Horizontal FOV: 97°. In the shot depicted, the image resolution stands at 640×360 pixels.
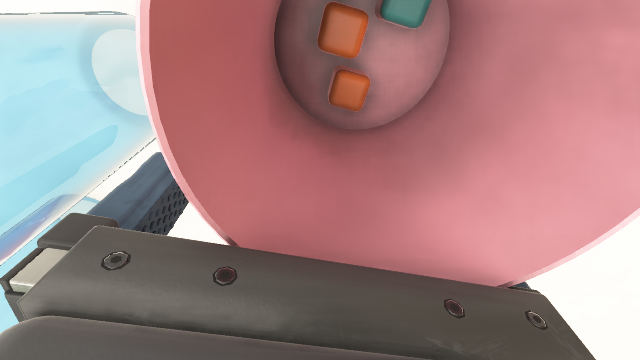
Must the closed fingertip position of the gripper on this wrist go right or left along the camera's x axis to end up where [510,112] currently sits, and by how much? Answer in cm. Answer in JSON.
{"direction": "right", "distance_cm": 7.2}

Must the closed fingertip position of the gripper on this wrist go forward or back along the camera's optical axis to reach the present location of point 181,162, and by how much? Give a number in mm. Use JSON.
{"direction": "back", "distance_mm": 93}

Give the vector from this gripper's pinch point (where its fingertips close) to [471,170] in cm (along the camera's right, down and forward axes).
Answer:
(6.0, 0.2, -4.1)

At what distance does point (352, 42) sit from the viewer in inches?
5.33

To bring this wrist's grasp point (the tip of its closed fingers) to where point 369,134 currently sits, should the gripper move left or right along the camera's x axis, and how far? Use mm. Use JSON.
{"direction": "right", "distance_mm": 31}

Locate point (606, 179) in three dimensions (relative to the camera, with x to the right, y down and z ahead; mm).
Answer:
(72, 0, 71)

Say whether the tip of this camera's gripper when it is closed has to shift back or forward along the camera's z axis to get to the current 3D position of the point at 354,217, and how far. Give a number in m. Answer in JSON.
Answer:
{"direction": "back", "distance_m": 0.043}

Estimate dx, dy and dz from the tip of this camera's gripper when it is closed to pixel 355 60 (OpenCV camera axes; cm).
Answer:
(2.0, -6.2, 0.8)

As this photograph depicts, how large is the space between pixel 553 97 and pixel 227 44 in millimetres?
102

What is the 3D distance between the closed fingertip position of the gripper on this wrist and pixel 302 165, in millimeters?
29

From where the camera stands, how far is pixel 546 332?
6.3 cm

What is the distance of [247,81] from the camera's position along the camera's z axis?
107 millimetres

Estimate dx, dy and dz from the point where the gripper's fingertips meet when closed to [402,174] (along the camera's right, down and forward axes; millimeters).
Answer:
(39, 3, -20)

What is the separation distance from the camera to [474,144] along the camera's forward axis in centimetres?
11.7

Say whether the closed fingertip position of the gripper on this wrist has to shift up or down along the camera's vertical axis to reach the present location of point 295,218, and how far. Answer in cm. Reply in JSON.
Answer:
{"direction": "down", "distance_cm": 1.9}

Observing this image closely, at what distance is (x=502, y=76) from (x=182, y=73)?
4.59 inches

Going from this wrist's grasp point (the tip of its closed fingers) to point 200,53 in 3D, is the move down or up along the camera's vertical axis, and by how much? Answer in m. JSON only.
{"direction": "up", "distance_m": 0.024}

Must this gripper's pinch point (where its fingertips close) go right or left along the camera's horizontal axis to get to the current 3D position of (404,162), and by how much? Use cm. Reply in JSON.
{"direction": "right", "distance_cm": 4.2}

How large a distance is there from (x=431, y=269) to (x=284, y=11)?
0.14 metres

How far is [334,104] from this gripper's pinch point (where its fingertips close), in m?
0.04
